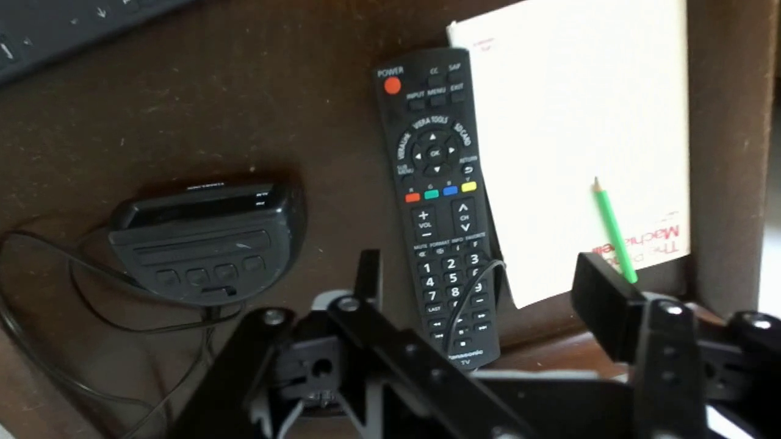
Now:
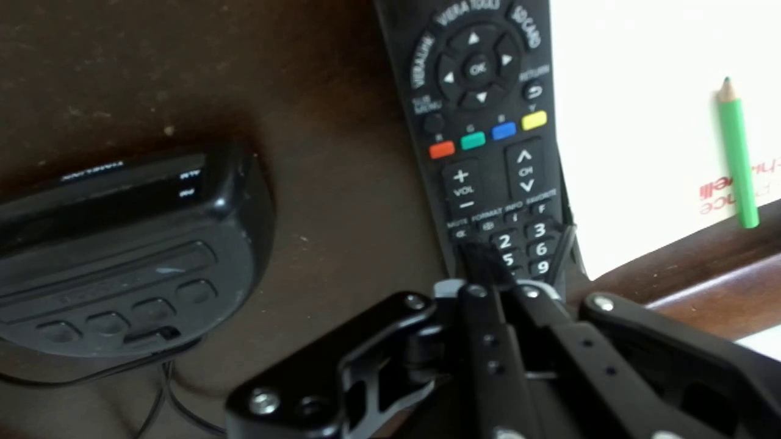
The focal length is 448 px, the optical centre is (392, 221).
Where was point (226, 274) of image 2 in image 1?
[273, 255]
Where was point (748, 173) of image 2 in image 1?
[622, 244]
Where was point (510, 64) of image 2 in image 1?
[453, 153]
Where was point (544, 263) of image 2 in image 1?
[478, 284]
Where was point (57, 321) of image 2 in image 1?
[170, 269]
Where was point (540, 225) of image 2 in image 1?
[475, 256]
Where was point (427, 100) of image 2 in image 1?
[405, 167]
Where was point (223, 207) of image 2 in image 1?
[280, 213]
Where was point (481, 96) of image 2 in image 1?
[436, 168]
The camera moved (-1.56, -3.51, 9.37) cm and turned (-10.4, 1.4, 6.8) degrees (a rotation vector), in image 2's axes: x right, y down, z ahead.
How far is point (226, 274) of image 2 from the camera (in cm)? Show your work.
In image 1: (273, 255)
Lens distortion: small
Without the rotation = (273, 255) rotated by (10.4, -1.4, -6.8) degrees = (261, 188)
Shift in y = 188 - 274 = -86 px
Pixels from centre = 188 - 221 = -33 px
Depth = (focal length · move down - pixels from centre · move ahead) / shift = (448 · (-3.51) - (-33) · 9.37) / (-86) = (-1572.48 - (-309.21)) / (-86) = -1263.27 / (-86) = 14.7 cm
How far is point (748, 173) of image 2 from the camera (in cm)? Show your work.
In image 1: (622, 244)
Lens distortion: small
Without the rotation = (622, 244) rotated by (10.4, -1.4, -6.8) degrees = (607, 136)
Shift in x = 607 - 748 = -141 px
Pixels from centre = 607 - 392 = 215 px
Depth = (focal length · move right - pixels from centre · move ahead) / shift = (448 · (-1.56) - 215 · 9.37) / (-141) = (-698.88 - 2014.55) / (-141) = -2713.43 / (-141) = 19.2 cm
